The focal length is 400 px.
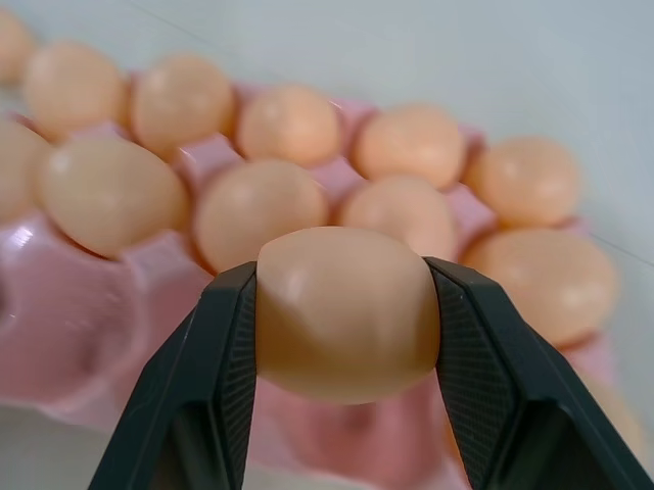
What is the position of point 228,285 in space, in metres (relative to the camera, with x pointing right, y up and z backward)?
(-0.018, -0.008, -0.079)

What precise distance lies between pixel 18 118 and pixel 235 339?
0.136 metres

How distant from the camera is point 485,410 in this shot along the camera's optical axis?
0.065 meters

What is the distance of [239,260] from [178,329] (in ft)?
0.112

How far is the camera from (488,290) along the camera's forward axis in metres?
0.076

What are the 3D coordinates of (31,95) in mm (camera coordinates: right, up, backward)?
(-103, 53, -141)

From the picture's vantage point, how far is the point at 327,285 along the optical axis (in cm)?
8.2

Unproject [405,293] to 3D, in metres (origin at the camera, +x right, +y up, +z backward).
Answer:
(0.017, -0.010, -0.085)

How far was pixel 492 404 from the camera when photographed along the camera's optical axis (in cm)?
6.3

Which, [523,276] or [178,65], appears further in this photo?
[178,65]

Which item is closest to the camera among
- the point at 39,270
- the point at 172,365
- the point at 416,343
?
the point at 172,365

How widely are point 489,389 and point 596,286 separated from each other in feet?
0.189

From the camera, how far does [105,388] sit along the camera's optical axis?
0.337 feet

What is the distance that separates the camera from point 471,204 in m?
0.128

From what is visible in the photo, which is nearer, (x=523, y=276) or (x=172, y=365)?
(x=172, y=365)

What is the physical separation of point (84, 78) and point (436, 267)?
0.465ft

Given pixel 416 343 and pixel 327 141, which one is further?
pixel 327 141

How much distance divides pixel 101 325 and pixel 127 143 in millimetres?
56

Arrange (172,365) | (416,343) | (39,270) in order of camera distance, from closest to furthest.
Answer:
1. (172,365)
2. (416,343)
3. (39,270)

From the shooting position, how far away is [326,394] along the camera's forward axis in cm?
8.3

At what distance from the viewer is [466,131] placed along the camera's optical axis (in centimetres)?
14.7

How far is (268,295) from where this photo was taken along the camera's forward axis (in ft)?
0.275

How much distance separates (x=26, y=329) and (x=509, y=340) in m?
0.118
